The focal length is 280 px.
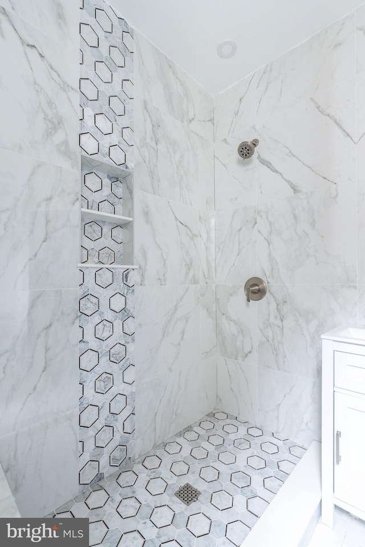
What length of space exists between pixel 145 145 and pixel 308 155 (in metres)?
0.91

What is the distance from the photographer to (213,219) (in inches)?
79.6

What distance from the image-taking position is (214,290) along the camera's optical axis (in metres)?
2.03

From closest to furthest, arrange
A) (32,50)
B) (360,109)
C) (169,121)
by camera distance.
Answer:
1. (32,50)
2. (360,109)
3. (169,121)

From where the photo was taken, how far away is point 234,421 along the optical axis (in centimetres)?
184

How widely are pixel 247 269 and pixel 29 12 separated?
1.61 metres

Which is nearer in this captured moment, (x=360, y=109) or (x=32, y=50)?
(x=32, y=50)

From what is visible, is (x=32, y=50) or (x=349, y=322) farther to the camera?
(x=349, y=322)

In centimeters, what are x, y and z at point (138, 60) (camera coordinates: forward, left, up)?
(154, 24, 116)

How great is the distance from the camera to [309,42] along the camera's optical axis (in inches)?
61.8

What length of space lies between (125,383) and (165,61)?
187 cm

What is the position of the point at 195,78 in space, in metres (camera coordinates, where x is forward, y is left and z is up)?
(1.89, -0.09, 1.31)

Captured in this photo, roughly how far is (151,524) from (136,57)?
2.19 m

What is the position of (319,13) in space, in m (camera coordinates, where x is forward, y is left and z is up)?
(1.44, -0.70, 1.33)

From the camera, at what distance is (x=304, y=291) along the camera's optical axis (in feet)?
5.19

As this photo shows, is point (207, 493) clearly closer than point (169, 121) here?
Yes

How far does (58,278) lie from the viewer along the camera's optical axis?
3.90ft

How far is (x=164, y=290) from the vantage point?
1.65 metres

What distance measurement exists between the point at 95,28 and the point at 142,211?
87cm

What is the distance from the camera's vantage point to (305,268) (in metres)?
1.58

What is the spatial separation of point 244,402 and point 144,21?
229cm

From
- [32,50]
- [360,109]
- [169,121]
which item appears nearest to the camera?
[32,50]

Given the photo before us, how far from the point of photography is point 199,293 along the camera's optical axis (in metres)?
1.90
